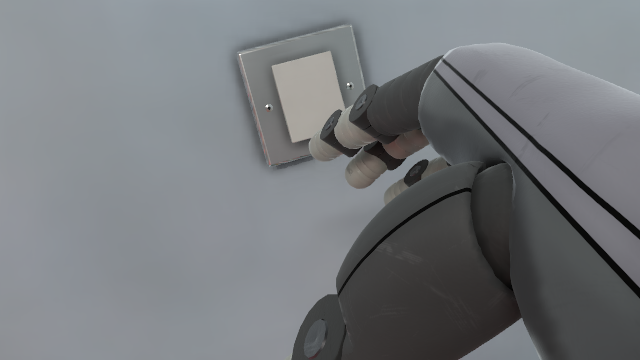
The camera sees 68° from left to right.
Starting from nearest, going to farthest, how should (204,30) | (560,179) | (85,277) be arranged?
(560,179), (204,30), (85,277)

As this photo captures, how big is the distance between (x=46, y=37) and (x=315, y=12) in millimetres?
181

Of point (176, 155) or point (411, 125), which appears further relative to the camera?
point (176, 155)

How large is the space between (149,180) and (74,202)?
0.177 ft

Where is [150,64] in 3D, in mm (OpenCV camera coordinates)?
(-117, -80, 329)

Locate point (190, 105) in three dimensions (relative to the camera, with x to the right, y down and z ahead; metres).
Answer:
(-0.093, -0.053, 0.340)

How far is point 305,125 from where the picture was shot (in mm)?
340

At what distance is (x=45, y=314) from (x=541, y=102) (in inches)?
15.13

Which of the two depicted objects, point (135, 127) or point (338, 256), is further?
point (338, 256)

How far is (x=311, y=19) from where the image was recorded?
343mm

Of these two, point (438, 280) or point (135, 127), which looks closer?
point (438, 280)

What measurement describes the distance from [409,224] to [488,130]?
2.3cm

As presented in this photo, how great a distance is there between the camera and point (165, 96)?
1.100ft

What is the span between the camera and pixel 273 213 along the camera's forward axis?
0.37 metres

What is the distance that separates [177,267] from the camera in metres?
0.37

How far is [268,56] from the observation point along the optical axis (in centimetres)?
33.3

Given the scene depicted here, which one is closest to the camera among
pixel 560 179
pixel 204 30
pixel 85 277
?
pixel 560 179

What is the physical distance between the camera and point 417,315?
0.08 metres

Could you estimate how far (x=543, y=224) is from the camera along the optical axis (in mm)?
61

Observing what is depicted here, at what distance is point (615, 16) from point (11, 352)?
0.55 m

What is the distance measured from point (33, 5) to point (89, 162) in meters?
0.11

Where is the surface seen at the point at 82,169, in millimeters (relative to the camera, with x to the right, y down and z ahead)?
(-168, -7, 336)

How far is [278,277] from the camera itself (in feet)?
1.26
